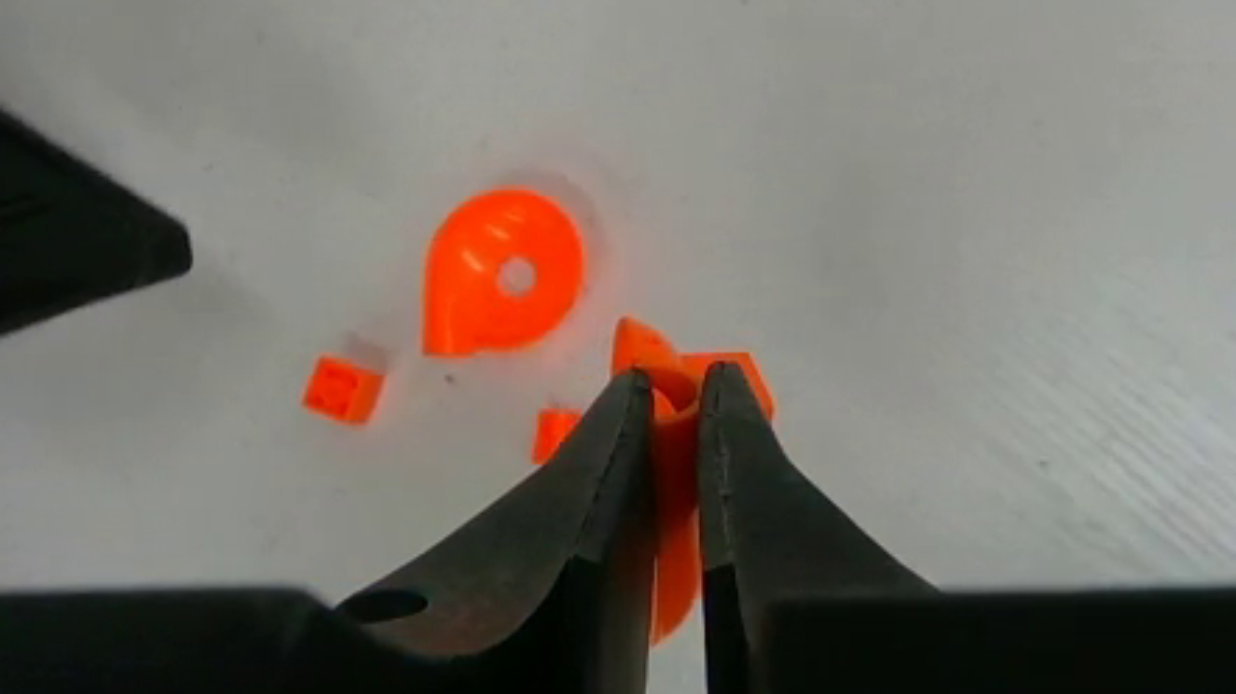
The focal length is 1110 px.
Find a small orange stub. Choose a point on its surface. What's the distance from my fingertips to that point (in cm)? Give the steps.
Where the fingertips would meet: pixel (682, 392), depth ~ 14.9 cm
Small orange stub: pixel (339, 393), depth ~ 32.3 cm
Forward = object depth - fingertip depth = 32.3 - 14.9 = 17.4 cm
Right of the fingertips ~ -10.6 cm
Down from the fingertips ~ 2.3 cm
Straight-line distance = sqrt(forward**2 + right**2 + down**2) = sqrt(17.4**2 + (-10.6)**2 + 2.3**2) = 20.5 cm
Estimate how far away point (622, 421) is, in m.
0.120
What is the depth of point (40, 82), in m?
0.374
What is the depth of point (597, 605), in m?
0.073
